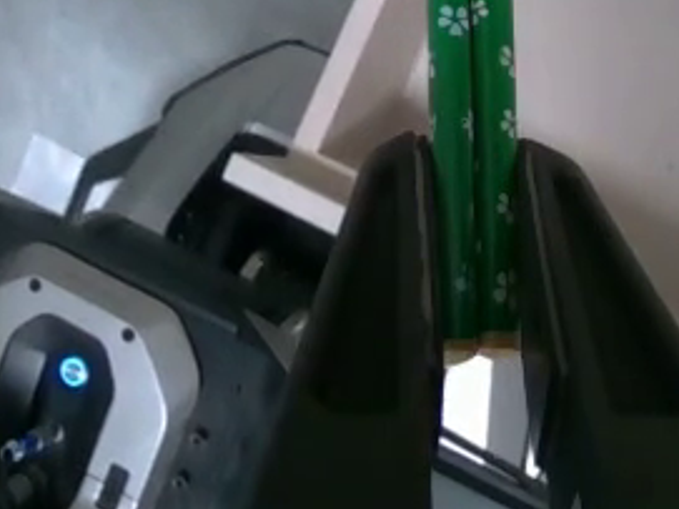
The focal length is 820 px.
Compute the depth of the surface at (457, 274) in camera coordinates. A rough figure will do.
about 4 inches
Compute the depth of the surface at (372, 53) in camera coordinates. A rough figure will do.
about 21 inches
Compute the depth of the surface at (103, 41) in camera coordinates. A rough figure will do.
about 45 inches
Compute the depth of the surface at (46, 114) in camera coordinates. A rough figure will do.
about 48 inches
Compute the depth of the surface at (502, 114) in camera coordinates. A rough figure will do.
about 5 inches
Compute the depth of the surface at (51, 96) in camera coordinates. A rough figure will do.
about 47 inches
